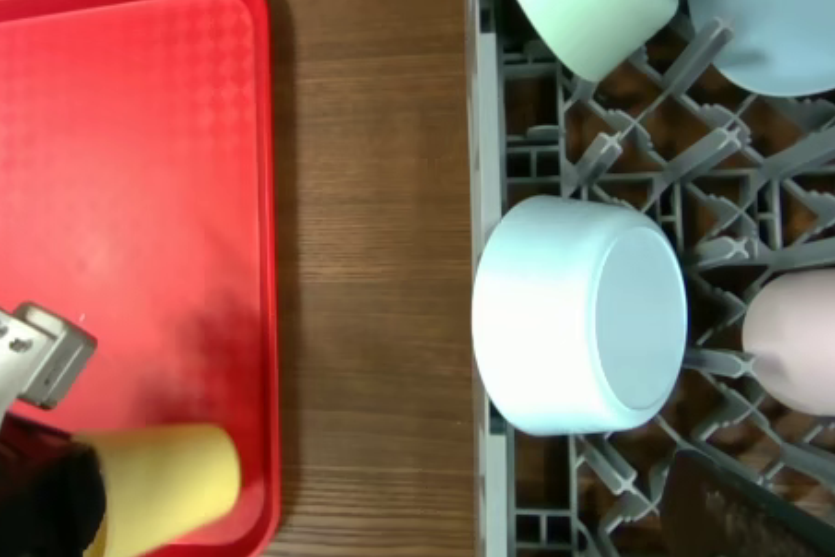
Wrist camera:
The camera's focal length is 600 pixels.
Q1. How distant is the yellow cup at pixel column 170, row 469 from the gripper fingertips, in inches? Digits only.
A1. 10

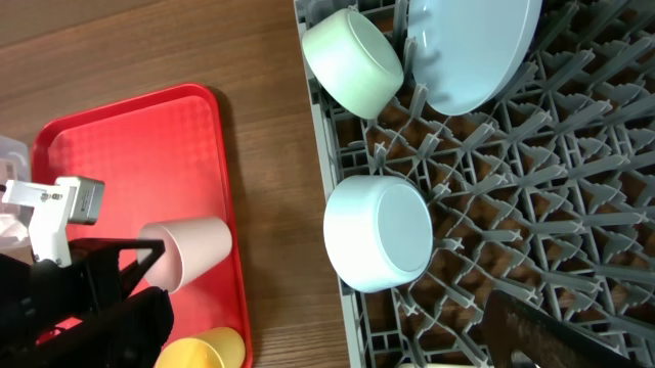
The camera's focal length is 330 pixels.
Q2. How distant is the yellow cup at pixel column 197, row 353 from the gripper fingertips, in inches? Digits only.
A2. 14

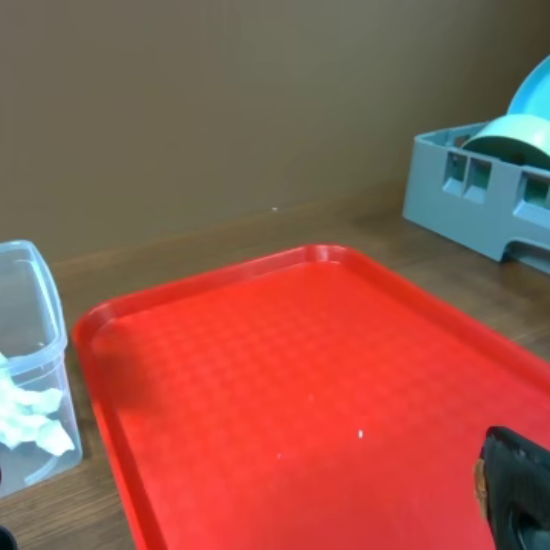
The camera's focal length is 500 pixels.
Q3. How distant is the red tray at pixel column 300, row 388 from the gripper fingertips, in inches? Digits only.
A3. 11

